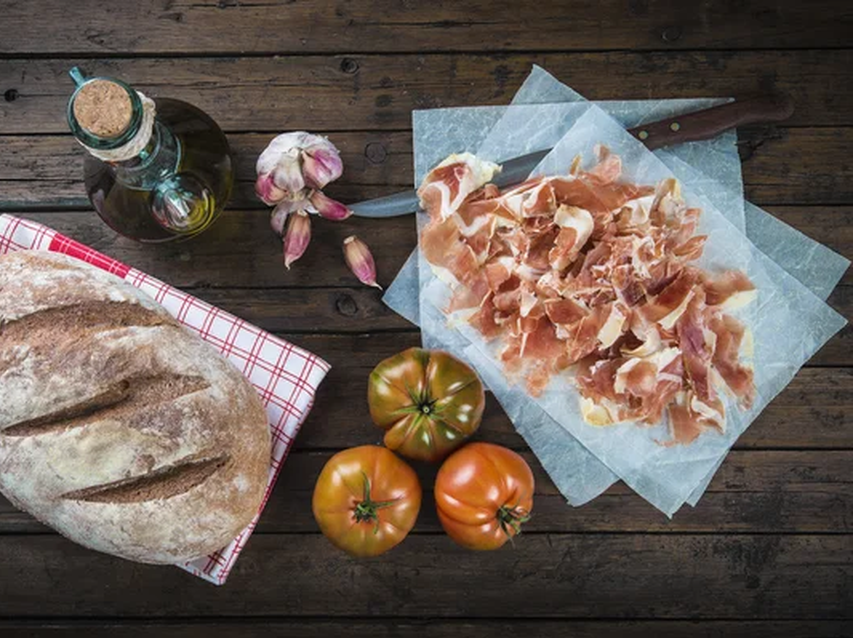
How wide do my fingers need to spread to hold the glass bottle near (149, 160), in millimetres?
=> Best guess: 94mm.
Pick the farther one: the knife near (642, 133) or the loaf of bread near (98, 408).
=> It would be the knife.
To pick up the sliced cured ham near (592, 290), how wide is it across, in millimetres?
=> I'd say 167mm.
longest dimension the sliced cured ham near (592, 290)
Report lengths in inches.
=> I'd put the sliced cured ham near (592, 290) at 10.4in.
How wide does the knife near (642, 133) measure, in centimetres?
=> It measures about 2.1cm.
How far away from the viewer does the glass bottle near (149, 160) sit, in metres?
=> Estimated at 0.658m.
